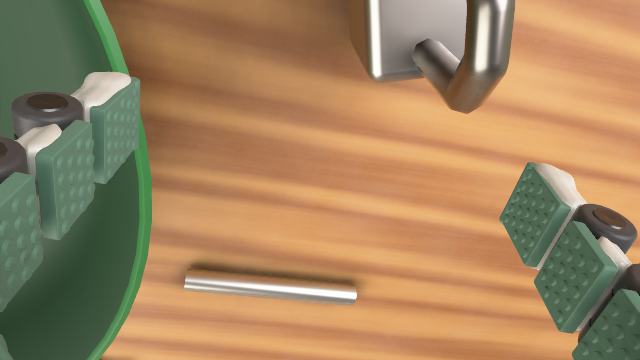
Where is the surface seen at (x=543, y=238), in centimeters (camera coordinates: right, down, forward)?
(6.1, 1.6, 13.4)

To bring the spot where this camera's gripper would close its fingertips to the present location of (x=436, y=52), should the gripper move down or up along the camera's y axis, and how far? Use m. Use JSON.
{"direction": "up", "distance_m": 0.050}

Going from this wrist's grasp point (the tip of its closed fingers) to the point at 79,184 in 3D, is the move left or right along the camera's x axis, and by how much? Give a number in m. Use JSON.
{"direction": "left", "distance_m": 0.060}

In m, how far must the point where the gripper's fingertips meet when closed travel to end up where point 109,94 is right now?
0.064

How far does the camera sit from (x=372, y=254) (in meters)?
0.408

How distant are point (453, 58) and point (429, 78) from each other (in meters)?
0.013

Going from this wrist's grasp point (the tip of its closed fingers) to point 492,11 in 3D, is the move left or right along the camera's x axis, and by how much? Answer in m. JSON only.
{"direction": "right", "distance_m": 0.051}

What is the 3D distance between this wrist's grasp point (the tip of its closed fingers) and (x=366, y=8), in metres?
0.113

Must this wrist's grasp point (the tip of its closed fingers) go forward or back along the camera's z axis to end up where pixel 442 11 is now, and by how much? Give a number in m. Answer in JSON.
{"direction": "forward", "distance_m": 0.084}

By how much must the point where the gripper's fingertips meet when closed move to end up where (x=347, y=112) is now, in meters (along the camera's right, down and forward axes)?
(0.015, -0.038, 0.189)

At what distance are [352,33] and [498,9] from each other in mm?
142

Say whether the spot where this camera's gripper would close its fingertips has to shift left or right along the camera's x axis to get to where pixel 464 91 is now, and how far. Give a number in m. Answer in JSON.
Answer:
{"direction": "right", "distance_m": 0.050}

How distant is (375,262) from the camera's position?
0.412 meters

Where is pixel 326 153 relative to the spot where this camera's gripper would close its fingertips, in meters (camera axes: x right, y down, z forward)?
(0.001, -0.011, 0.204)

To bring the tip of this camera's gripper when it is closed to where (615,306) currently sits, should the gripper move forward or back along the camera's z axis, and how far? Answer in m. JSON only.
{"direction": "back", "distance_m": 0.047}

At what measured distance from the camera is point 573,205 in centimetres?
12.9

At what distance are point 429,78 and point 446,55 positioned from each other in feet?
0.041

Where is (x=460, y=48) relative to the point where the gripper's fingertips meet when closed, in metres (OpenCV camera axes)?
(0.066, -0.057, 0.094)

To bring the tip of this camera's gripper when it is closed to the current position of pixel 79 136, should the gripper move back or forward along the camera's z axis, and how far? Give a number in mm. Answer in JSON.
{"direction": "back", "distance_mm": 42}

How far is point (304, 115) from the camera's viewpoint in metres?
0.336
